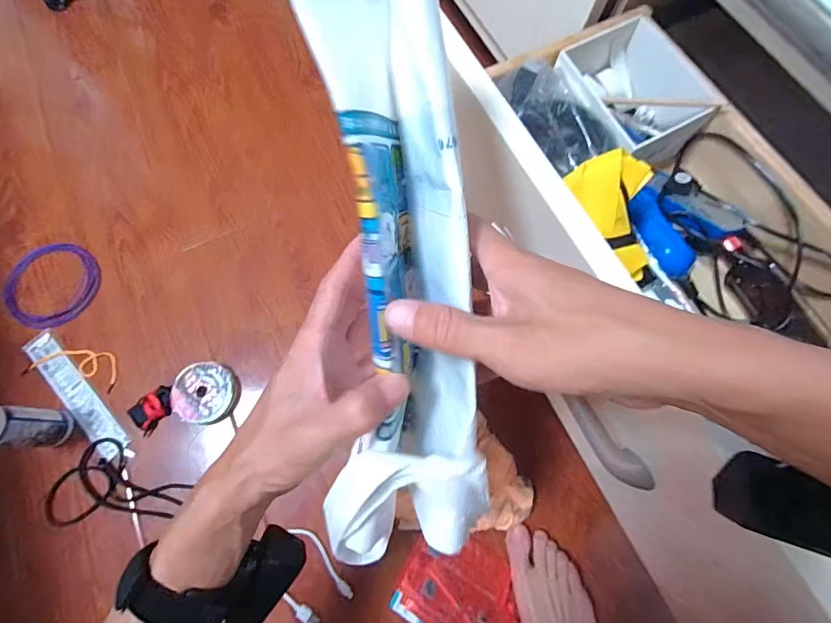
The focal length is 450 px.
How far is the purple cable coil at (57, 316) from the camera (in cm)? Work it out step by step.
Edge pixels: (3, 287), (100, 287)
True size ~ 14.4 cm
Apparent size = 100 - 3 = 97 px
Depth = focal length * true size / apparent size = 450 * 14.4 / 97 = 66.8 cm
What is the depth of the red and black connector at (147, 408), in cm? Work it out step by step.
Edge pixels: (133, 424), (170, 387)
True size ~ 7.0 cm
Apparent size = sqrt((170 - 133)**2 + (424 - 387)**2) = 52 px
Depth = focal length * true size / apparent size = 450 * 7.0 / 52 = 60.6 cm
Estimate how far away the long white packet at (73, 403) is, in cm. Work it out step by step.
Edge pixels: (35, 336), (127, 458)
True size ~ 20.8 cm
Apparent size = sqrt((127 - 35)**2 + (458 - 336)**2) = 153 px
Depth = focal length * true size / apparent size = 450 * 20.8 / 153 = 61.2 cm
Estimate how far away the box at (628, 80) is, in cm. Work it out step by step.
Edge pixels: (570, 44), (672, 159)
True size ~ 15.7 cm
Apparent size = sqrt((672 - 570)**2 + (159 - 44)**2) = 154 px
Depth = focal length * true size / apparent size = 450 * 15.7 / 154 = 45.9 cm
